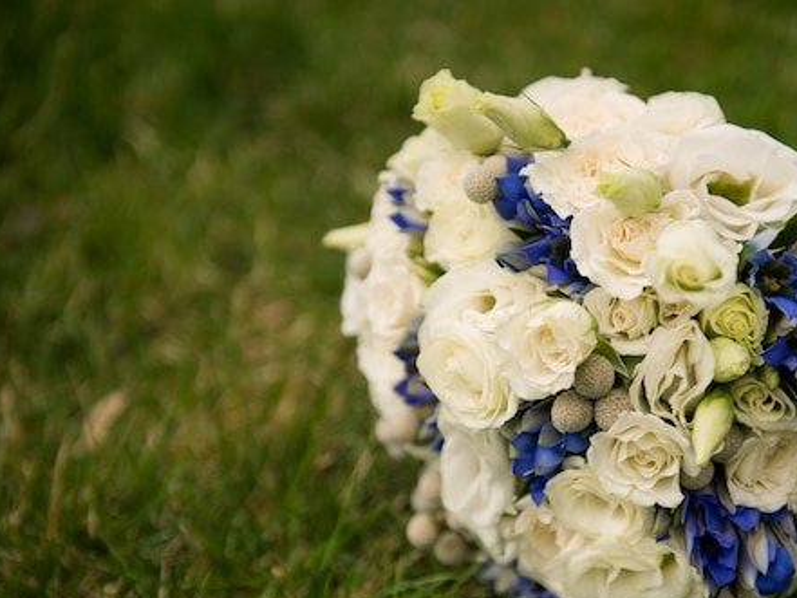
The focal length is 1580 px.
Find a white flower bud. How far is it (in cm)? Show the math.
Location: (521, 121)
Edges: (476, 98), (566, 145)
Size in the image = √((566 − 476)² + (145 − 98)²) = 102 px
Real size ≈ 3.6 cm
Distance from the camera = focal length × real size ÷ size in the image = 1580 × 3.6 ÷ 102 = 55.8 cm
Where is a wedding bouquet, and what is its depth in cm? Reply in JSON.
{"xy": [618, 347], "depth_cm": 54.7}
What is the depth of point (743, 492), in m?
0.555
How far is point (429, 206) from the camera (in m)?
0.596
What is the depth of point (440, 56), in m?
0.981
